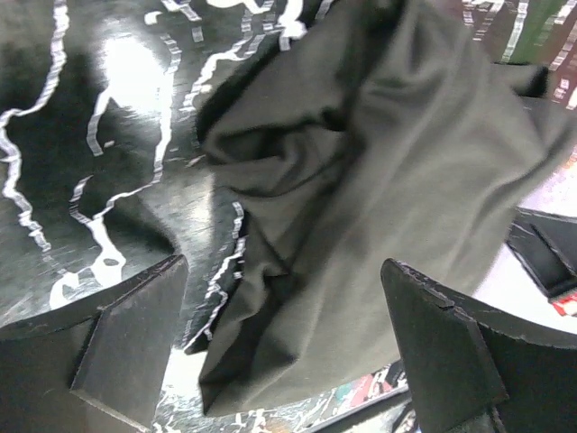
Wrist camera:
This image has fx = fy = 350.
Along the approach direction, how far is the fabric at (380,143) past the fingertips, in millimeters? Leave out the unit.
25
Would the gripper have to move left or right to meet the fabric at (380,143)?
right
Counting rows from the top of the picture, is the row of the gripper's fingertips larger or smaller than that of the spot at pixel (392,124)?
larger
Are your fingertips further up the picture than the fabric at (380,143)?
no
